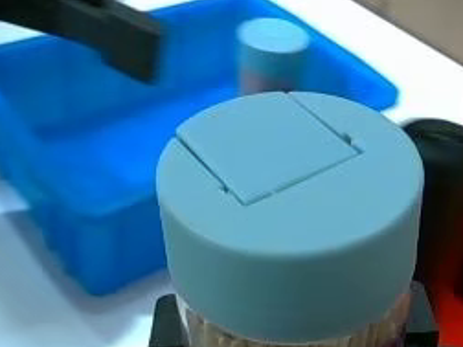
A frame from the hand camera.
Quick check: width of the lid @ 287,190?
a. 9.8 cm b. 6.4 cm c. 4.2 cm
c.
